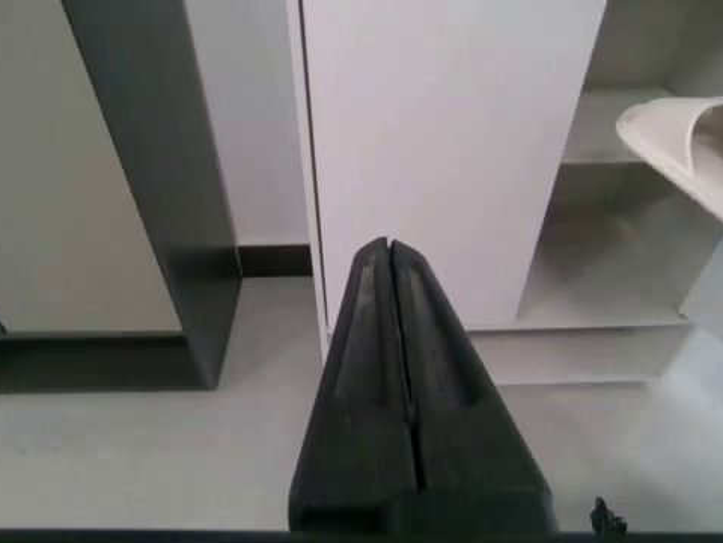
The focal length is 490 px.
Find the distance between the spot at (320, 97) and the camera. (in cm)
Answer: 36.4 centimetres.
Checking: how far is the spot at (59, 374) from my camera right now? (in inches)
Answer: 23.6 inches.
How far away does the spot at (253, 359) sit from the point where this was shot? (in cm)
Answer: 63.6 centimetres.
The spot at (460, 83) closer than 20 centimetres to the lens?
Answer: No.
